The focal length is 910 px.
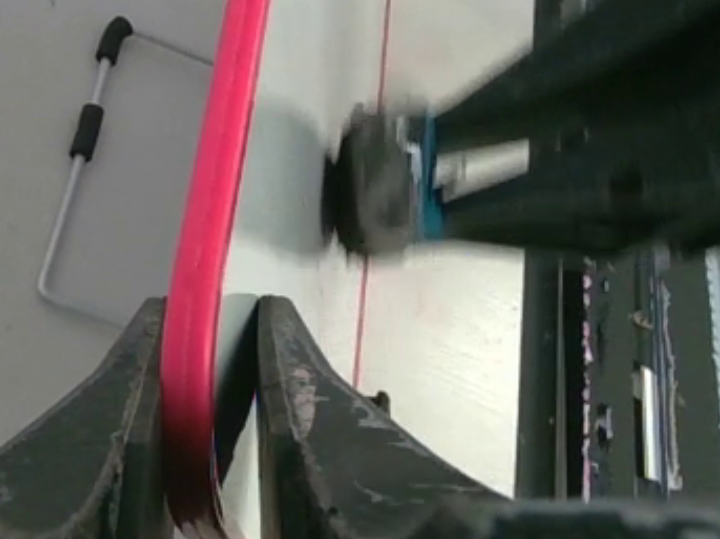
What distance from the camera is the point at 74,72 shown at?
40.4 cm

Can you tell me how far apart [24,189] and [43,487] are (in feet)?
1.06

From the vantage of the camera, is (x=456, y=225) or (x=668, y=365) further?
(x=668, y=365)

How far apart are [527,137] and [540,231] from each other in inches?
0.98

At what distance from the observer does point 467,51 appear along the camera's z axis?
1.956ft

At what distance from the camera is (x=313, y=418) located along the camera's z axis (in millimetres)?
96

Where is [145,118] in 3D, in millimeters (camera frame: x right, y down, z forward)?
(-103, -72, 420)

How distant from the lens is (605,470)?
53.0 centimetres

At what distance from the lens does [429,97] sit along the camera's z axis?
55.4 cm

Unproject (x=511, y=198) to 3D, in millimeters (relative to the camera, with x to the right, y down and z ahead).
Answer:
(38, -19, 244)

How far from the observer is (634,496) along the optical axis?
563 mm

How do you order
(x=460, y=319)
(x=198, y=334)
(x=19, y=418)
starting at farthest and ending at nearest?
(x=460, y=319) > (x=19, y=418) > (x=198, y=334)

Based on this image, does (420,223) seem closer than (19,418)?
Yes

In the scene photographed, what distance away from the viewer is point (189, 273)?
11.6cm

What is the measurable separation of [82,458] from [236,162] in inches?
2.09

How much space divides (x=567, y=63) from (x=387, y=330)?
0.26 m

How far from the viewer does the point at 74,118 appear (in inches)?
15.60

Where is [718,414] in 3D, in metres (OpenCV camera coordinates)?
(0.219, 0.089, 0.609)

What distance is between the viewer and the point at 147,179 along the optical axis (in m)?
0.41

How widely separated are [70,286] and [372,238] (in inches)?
7.10

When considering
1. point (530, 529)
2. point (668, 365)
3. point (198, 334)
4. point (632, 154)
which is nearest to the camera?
point (530, 529)

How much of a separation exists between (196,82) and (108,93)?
1.99 inches
